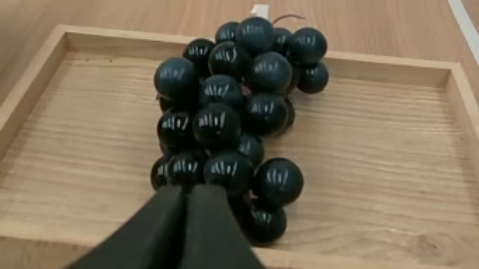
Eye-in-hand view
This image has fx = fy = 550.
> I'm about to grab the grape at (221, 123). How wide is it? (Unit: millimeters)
21 millimeters
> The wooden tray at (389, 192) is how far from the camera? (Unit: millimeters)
275 millimeters
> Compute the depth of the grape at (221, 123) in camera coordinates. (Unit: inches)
9 inches
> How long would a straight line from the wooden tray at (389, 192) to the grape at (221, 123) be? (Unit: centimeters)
10 centimeters
